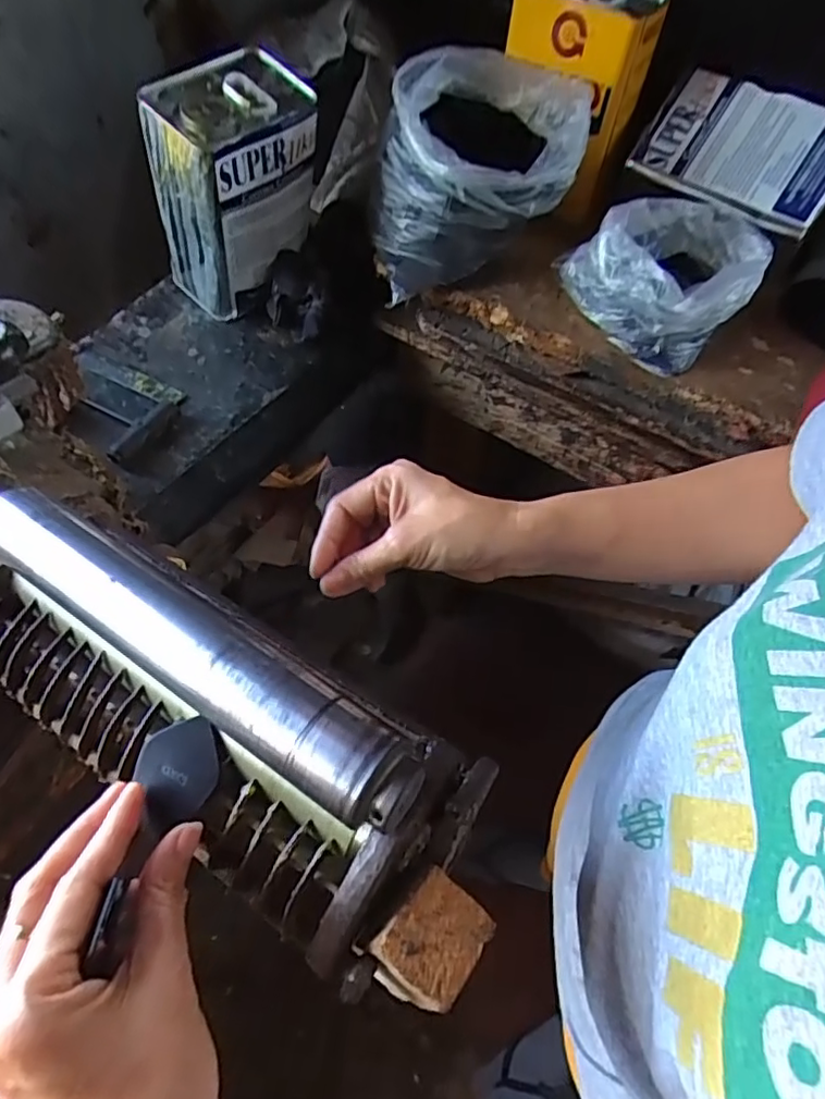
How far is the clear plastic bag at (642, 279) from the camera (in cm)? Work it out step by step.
Opposite edges: (727, 208), (609, 340)
Real size ≈ 20.1 cm
Size in pixels = √((727 - 609)² + (340 - 208)²) = 177 px
Focal length ≈ 640 px
Depth = focal length × real size / size in pixels = 640 × 20.1 / 177 = 72.7 cm
